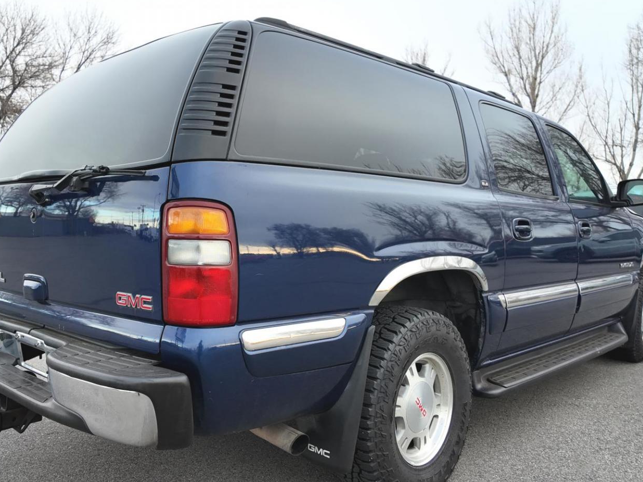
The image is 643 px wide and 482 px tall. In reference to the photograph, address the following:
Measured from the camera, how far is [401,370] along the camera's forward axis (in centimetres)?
229

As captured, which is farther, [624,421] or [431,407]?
[624,421]

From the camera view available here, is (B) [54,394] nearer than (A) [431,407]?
Yes

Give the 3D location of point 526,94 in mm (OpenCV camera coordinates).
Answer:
(8206, -5915, 23580)

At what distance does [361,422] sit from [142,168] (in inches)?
48.7

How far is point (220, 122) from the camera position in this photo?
1887 millimetres

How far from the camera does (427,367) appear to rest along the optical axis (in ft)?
8.43

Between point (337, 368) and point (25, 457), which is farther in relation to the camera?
point (25, 457)

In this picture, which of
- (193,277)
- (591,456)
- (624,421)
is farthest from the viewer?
(624,421)

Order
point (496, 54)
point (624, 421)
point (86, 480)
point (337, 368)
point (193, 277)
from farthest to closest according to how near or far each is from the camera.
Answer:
1. point (496, 54)
2. point (624, 421)
3. point (86, 480)
4. point (337, 368)
5. point (193, 277)

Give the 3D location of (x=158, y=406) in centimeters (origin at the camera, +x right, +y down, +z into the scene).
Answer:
(-49, 50, 168)

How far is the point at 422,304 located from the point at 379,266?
638mm

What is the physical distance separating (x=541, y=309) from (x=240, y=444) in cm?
181

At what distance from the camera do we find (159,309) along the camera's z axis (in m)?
1.81

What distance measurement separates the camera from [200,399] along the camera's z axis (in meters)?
1.76

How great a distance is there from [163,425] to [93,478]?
1.09 metres

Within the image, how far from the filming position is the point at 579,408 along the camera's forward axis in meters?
3.76

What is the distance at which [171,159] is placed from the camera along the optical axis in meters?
1.84

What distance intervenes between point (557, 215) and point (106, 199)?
2.68m

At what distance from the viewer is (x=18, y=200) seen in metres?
2.37

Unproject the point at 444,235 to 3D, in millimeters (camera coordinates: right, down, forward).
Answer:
(534, -24, 2549)

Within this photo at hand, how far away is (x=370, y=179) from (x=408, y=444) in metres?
1.13

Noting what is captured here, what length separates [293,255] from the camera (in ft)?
6.32
